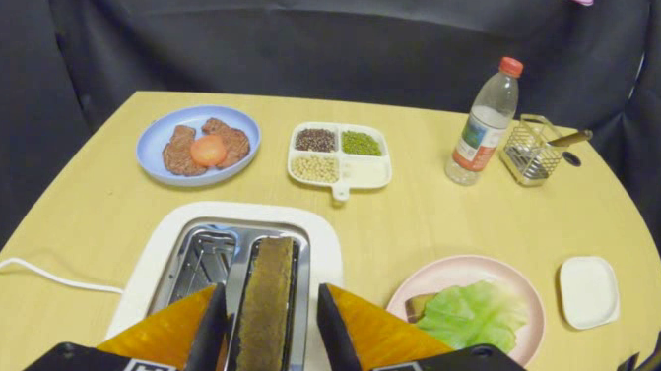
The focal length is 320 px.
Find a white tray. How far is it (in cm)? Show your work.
Pixel: (363, 169)
Opposite edges: (288, 159), (390, 165)
Size in pixels = √((390 − 288)² + (165 − 159)²) = 102 px
Actual size ≈ 15.9 cm
Depth = focal length × actual size ÷ size in pixels = 320 × 15.9 ÷ 102 = 49.9 cm
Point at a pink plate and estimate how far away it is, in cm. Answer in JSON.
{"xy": [459, 270], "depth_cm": 30.4}
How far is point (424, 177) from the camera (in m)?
0.477
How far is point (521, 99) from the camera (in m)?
0.740
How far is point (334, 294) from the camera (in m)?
0.123
